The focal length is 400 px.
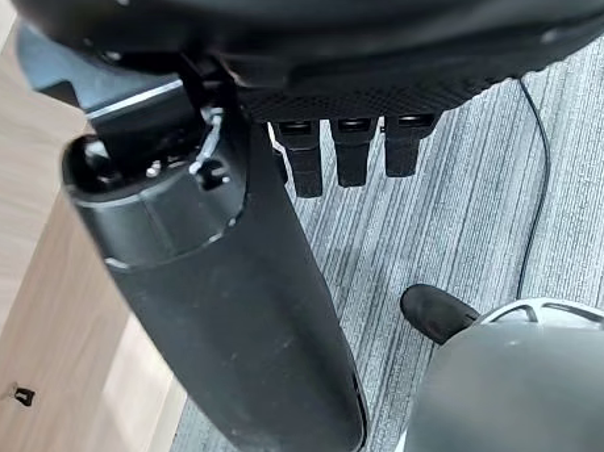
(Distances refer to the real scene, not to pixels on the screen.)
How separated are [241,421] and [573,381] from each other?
7.1 centimetres

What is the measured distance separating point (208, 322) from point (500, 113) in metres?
0.57

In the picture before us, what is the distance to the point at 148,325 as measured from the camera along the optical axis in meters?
0.07

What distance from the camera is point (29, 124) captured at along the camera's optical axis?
45.1 cm

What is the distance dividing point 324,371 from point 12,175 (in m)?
0.49

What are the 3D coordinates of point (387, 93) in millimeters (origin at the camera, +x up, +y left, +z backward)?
(22, -14, -66)

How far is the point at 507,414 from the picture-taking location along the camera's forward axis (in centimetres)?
9.1

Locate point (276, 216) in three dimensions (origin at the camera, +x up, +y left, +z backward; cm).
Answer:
(0.2, 0.4, -7.1)

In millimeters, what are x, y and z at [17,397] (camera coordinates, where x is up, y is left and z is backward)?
(-192, 317, -452)

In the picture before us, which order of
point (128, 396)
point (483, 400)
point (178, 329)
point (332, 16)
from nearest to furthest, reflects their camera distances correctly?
point (332, 16) < point (178, 329) < point (483, 400) < point (128, 396)

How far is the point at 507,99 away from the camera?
53.3 cm

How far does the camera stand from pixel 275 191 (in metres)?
0.07

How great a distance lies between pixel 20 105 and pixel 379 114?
19.62 inches

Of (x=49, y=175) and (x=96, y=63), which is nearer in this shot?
(x=96, y=63)

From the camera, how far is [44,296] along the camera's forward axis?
47.0 cm

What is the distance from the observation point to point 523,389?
9.4 centimetres

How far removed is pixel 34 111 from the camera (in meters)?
0.45

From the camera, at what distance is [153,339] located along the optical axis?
7.3cm

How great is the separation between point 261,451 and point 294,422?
0.01 meters

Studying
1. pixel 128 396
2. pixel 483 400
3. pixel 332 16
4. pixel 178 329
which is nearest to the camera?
pixel 332 16

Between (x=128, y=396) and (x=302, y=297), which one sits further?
(x=128, y=396)

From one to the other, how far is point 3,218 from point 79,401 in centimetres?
21.9

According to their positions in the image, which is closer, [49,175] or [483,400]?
[483,400]
